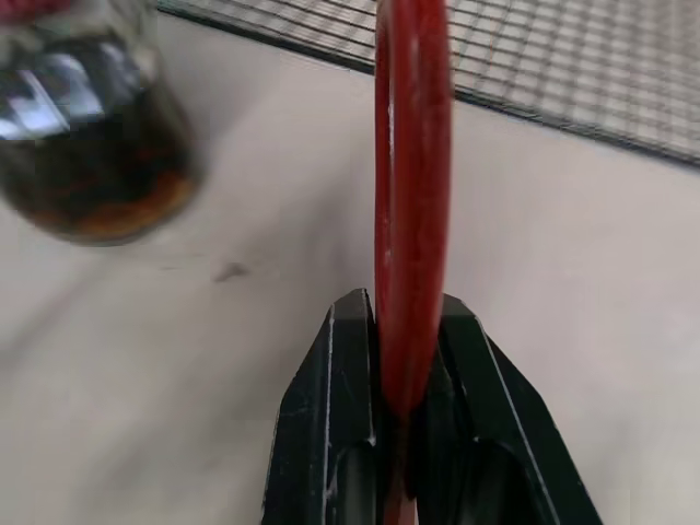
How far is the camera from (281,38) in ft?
0.648

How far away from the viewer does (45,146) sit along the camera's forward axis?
0.345 ft

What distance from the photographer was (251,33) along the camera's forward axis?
19.8cm

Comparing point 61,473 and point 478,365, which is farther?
point 61,473

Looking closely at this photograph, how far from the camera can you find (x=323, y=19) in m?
0.209

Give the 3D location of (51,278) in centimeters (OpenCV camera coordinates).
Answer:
(-8.8, 0.5, 12.9)

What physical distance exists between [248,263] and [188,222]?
2.6 centimetres

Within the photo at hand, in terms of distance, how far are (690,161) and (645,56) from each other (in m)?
0.075

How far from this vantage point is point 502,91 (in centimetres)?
19.3

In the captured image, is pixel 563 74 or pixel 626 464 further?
pixel 563 74

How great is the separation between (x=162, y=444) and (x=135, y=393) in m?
0.016

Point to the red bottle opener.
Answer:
(410, 164)

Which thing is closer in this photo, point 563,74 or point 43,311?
point 43,311

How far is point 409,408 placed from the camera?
62mm

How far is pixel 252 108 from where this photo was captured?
171 mm

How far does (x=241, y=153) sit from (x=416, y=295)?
124 millimetres

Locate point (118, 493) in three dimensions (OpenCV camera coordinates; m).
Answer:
(-0.053, 0.055, 0.101)

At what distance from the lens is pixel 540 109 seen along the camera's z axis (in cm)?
18.9
